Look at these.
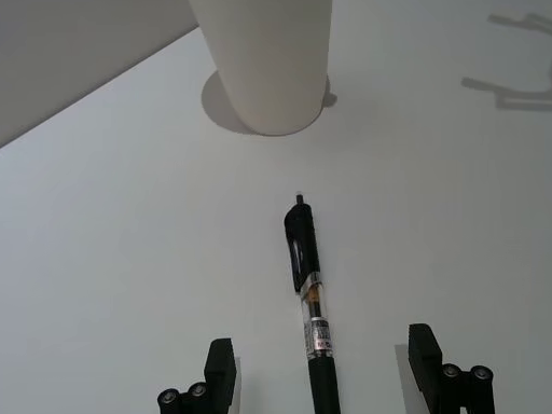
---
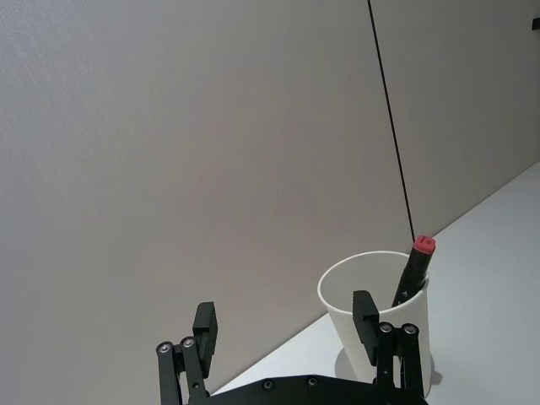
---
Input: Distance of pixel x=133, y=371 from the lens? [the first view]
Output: Approximately 0.20m.
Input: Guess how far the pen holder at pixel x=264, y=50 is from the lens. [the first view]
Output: About 0.22m.
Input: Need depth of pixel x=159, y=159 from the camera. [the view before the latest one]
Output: 0.28m, roughly.
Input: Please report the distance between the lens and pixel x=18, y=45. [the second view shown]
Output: 0.25m.
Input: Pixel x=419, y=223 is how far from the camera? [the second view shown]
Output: About 0.51m from the camera.
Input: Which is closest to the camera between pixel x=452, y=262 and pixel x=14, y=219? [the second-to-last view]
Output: Pixel x=452, y=262 is closer.
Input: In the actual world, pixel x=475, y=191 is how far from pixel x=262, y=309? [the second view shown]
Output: 0.44m
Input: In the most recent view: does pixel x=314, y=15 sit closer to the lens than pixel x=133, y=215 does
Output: No
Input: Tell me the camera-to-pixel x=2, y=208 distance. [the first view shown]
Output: The depth is 0.27m.
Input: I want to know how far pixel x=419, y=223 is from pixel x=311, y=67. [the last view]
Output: Around 0.29m, point to point.
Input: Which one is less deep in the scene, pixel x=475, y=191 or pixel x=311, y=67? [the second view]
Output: Going with pixel x=311, y=67.
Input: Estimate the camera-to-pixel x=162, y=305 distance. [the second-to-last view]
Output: Maybe 0.22m.
